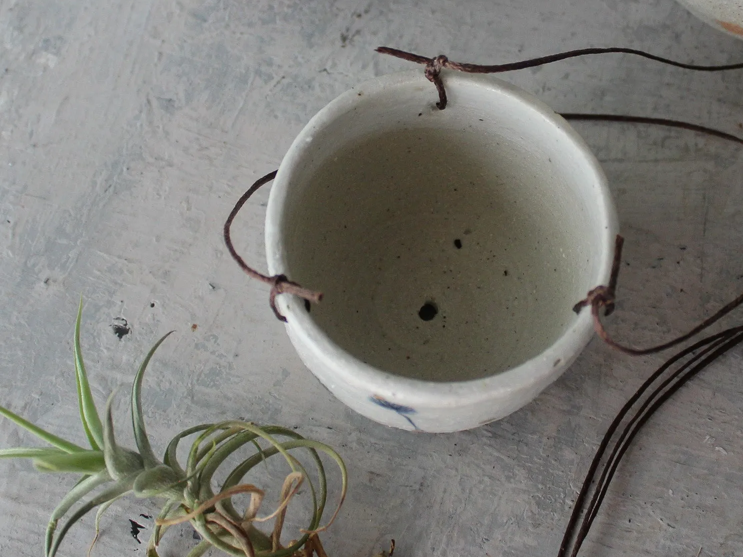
Depth-wise, which is further back, the ceramic planter at [438, 248] or the pot rim at [415, 385]? Answer: the ceramic planter
Depth of the spot at pixel [106, 123] from the viewer? Use inches. Answer: 21.6 in
Out of the spot at pixel [440, 397] and the spot at pixel [54, 235], which is closer in? Answer: the spot at pixel [440, 397]
